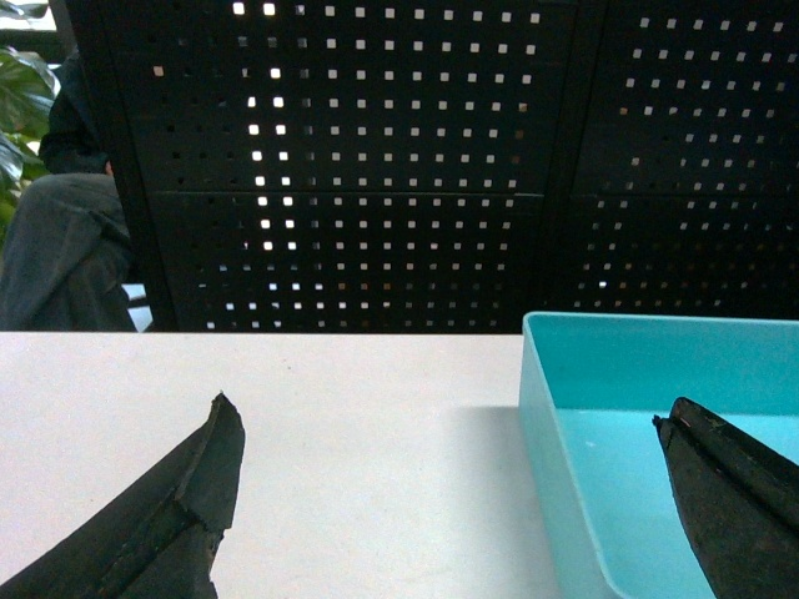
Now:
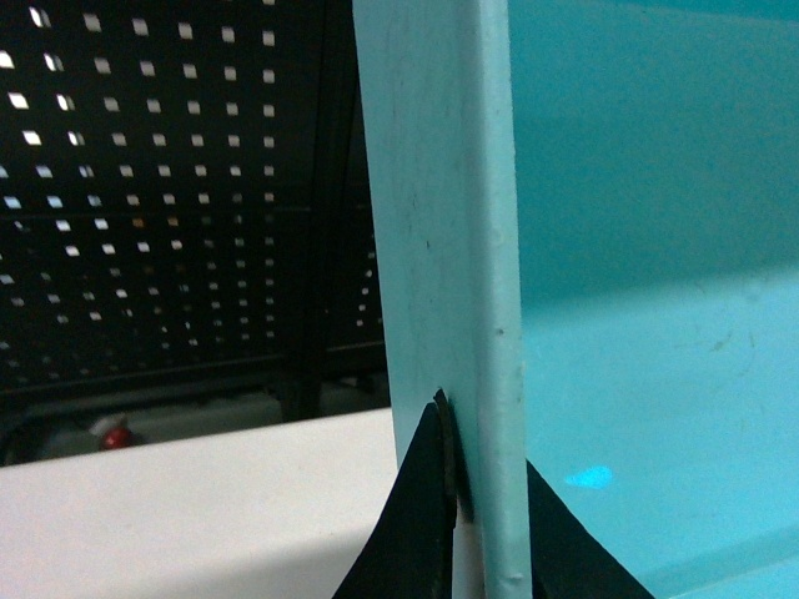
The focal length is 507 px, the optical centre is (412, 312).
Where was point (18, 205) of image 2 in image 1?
[362, 157]
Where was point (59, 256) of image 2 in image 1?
[379, 201]
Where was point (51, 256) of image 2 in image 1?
[374, 201]
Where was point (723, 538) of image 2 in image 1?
out of view
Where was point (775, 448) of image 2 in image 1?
out of view
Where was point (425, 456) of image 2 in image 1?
on the gripper
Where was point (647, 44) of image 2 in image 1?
out of view
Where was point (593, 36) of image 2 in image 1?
out of view
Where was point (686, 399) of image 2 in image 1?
out of view
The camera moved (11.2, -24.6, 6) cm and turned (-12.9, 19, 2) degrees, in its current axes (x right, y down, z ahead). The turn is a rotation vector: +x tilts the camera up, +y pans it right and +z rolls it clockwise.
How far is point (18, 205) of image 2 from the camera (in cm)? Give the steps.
Same point in image 1: (362, 157)
Lens distortion: small
Without the rotation = (362, 157) rotated by (12.9, -19, -2) degrees = (153, 0)
Shift in y = 0 − 205 = -205 px
Pixels from centre = 0 − 312 = -312 px
Depth = (focal length × move down − pixels from centre × move ahead) ÷ shift = (507 × (-24.6) − (-312) × 6) ÷ (-205) = (-12472.2 − (-1872)) ÷ (-205) = -10600.2 ÷ (-205) = 51.7 cm
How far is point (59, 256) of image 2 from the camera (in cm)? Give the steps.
Same point in image 1: (379, 201)
Lens distortion: small
Without the rotation = (379, 201) rotated by (12.9, -19, -2) degrees = (181, 60)
Shift in y = 60 − 256 = -196 px
Pixels from centre = 60 − 312 = -252 px
Depth = (focal length × move down − pixels from centre × move ahead) ÷ shift = (507 × (-24.6) − (-252) × 6) ÷ (-196) = (-12472.2 − (-1512)) ÷ (-196) = -10960.2 ÷ (-196) = 55.9 cm
